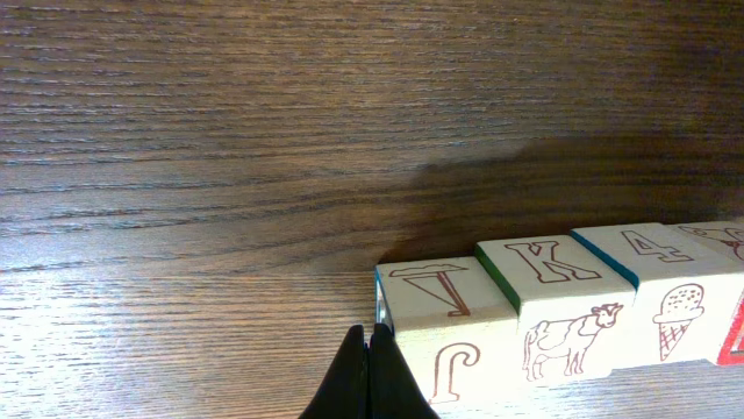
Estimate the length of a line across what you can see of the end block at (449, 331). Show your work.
True size ≈ 3.0 cm
Opposite edges: (394, 336), (516, 326)
Size in pixels = √((516 - 394)² + (336 - 326)²) = 122 px
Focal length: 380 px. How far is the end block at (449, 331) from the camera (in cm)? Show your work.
Depth = focal length × true size / size in pixels = 380 × 3.0 / 122 = 9.3 cm
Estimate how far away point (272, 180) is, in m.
0.099
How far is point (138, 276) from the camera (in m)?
0.103
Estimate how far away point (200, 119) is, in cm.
9.1
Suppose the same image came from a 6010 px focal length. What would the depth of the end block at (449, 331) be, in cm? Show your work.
Depth = focal length × true size / size in pixels = 6010 × 3.0 / 122 = 147.8 cm
